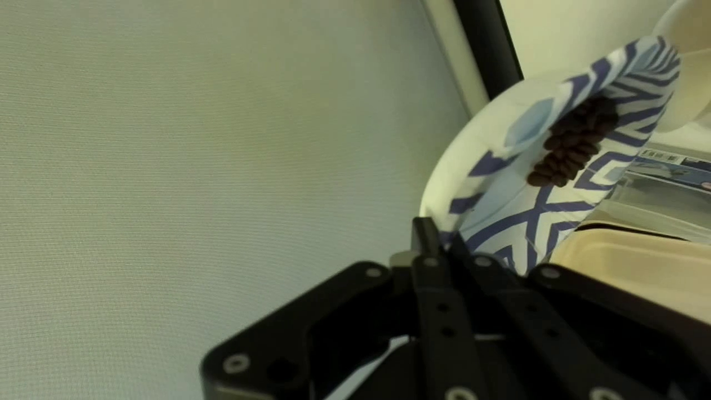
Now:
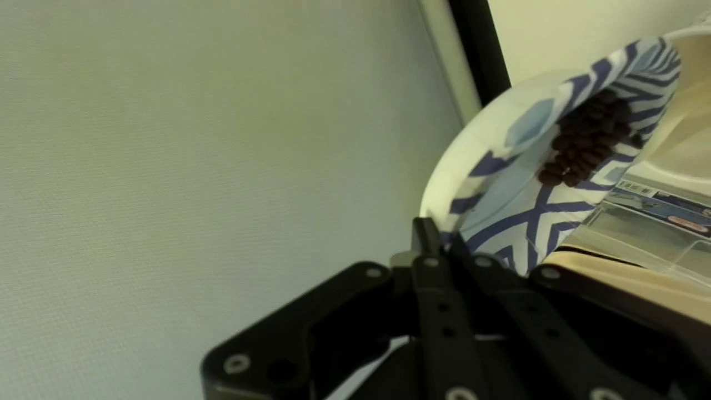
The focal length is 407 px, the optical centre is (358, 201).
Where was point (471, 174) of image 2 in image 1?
moved
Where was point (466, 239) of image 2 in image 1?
moved
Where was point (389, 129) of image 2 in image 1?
[390, 120]
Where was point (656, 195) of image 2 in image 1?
[685, 162]
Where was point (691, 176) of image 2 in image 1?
out of view
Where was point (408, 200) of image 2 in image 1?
[415, 193]
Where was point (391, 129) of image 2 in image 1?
[392, 119]
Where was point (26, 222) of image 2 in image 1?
out of view
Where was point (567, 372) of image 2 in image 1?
on the gripper
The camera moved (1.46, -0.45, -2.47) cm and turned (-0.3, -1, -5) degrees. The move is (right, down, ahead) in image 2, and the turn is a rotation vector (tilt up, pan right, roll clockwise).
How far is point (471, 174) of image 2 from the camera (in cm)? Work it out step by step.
In image 1: it moved, so can't triangulate
Depth ≈ 14.4 cm
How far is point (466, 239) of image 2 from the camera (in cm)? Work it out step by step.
In image 1: it moved, so can't triangulate
Depth ≈ 19.3 cm
